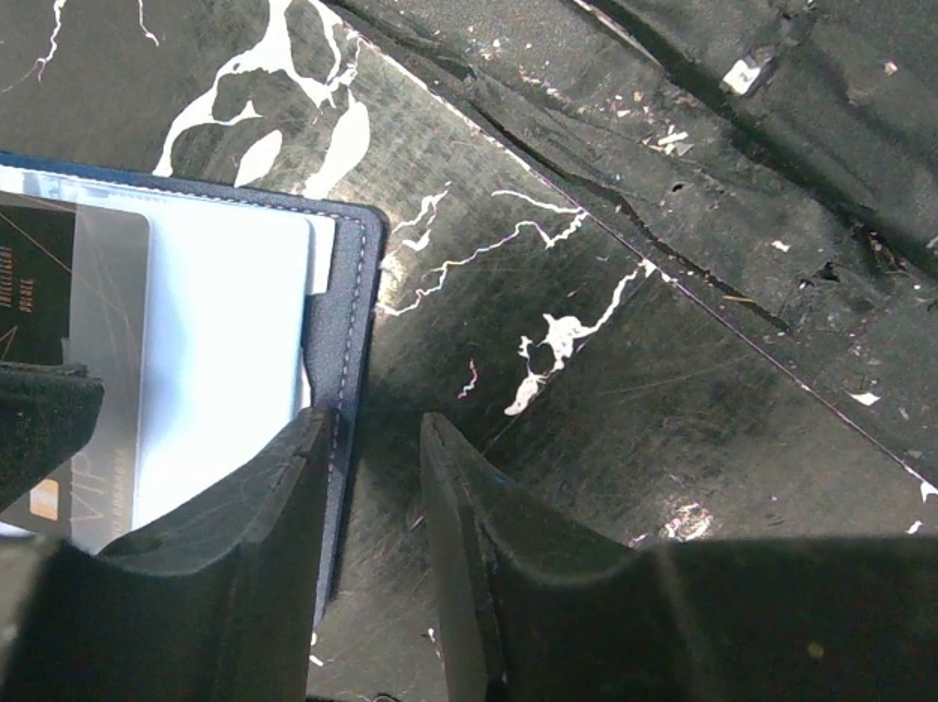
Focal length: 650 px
- If the gripper must move toward the black VIP card near 51,255, should it shift right or left in this view?
- Left.
- Seen from the wrist camera, if a straight sideways move brings the gripper against the wallet near 189,285, which side of the wallet near 189,285, left or right, gets touched?
- Right.
